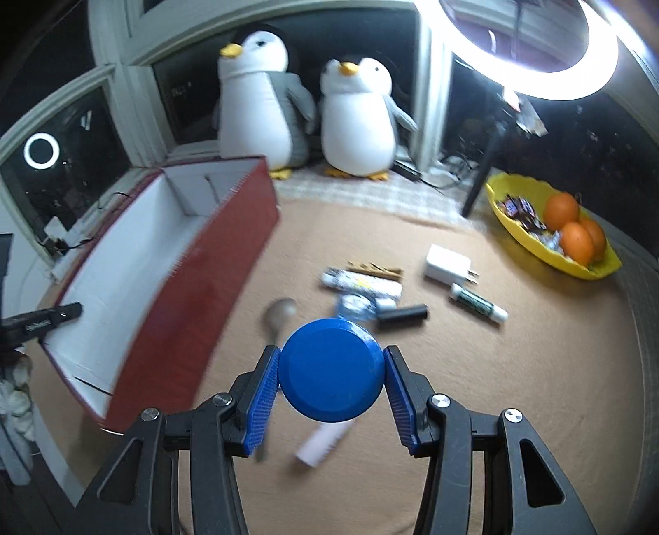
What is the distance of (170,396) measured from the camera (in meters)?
0.17

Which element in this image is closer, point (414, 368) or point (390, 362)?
point (390, 362)

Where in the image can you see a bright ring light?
[519,54]

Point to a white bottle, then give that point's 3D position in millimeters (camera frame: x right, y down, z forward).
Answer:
(323, 443), at (-5, 123, 171)

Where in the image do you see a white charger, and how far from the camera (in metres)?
(447,264), 0.260 metres

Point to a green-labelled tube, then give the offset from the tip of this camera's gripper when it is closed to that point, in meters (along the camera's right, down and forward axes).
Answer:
(478,305), offset (0.157, -0.016, 0.109)

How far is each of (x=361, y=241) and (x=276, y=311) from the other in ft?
0.46

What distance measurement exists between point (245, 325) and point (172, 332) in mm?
91

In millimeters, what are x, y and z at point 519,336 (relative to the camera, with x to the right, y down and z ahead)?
(213, 57, 225)

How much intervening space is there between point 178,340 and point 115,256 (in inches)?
7.35

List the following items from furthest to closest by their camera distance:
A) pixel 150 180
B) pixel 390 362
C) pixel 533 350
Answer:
pixel 150 180 > pixel 533 350 > pixel 390 362

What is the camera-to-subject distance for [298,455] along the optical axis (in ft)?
0.54

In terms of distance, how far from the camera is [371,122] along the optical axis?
321 mm

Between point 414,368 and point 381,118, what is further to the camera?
point 381,118

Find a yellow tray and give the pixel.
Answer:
(552,231)

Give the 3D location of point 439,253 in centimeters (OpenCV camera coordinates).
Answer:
(12.4, -3.7, 27.0)

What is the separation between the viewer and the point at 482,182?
304 mm

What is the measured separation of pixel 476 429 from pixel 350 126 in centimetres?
39.0

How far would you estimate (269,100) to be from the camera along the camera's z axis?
319 mm

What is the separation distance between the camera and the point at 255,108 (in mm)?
323

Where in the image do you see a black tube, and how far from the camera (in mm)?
(402, 317), 236 mm

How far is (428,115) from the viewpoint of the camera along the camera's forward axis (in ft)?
1.08

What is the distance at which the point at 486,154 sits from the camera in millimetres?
281
